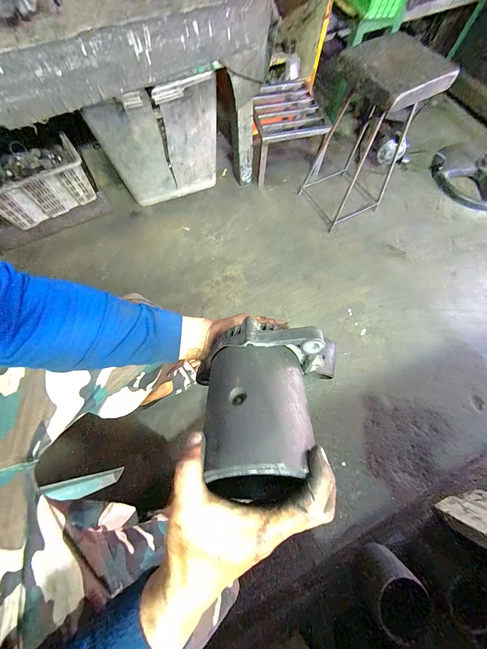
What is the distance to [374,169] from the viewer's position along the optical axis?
1.15 metres

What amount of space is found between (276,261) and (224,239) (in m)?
0.25

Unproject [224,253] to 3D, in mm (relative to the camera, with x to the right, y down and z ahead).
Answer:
(-80, -296, 1013)

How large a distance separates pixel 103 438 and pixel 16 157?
1.09 metres

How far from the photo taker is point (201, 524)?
0.19 m

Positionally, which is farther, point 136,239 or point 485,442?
point 136,239

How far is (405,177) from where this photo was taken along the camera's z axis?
118.3 centimetres

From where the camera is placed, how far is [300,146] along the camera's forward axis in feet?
4.01

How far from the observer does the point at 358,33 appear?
3.227 feet

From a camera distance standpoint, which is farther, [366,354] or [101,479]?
[366,354]

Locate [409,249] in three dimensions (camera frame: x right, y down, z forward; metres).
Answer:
(0.709, -0.318, 1.035)

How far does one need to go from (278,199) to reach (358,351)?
75.5cm

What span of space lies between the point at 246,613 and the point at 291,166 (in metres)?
1.63

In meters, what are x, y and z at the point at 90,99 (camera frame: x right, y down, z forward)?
(-0.424, -0.627, 0.673)

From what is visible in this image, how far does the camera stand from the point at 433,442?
0.79 metres

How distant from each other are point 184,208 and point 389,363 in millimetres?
1048

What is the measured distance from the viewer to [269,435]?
0.655 ft

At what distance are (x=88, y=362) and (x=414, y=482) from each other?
959 millimetres

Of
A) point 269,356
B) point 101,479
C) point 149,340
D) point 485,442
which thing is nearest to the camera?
point 269,356

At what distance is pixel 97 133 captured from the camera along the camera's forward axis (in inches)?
30.88

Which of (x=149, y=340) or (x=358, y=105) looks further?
(x=358, y=105)

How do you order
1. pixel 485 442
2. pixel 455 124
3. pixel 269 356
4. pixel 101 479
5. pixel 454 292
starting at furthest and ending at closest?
pixel 455 124
pixel 454 292
pixel 485 442
pixel 101 479
pixel 269 356

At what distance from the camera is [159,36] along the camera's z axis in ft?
2.02
